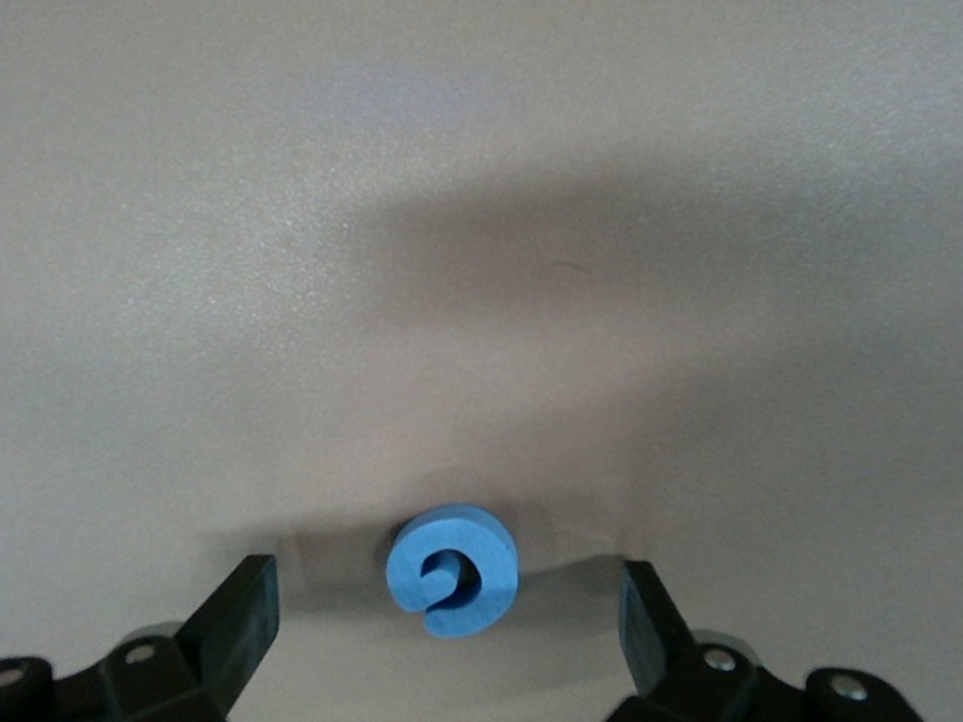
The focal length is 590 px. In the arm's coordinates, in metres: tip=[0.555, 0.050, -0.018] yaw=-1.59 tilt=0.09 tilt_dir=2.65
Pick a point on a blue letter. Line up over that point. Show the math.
Blue letter: at (449, 569)
Where the gripper would land: (449, 587)
Error right in the picture ~ 0.003 m
Error up in the picture ~ 0.016 m
Picture right, in the arm's axes = (cos(yaw), sin(yaw)) = (cos(-1.59), sin(-1.59)) = (-0.019, -1.000)
Picture up, in the arm's axes = (-sin(yaw), cos(yaw)) = (1.000, -0.019)
Move = error right * picture right + error up * picture up = 0.003 * (-0.019, -1.000) + 0.016 * (1.000, -0.019) = (0.016, -0.003) m
Target = tip + move = (0.555, 0.050) + (0.016, -0.003) = (0.571, 0.047) m
Distance to move = sqrt(0.016**2 + (-0.003)**2) = 0.016 m
Lined up before moving (within 0.02 m)? 0.016 < 0.02, so yes
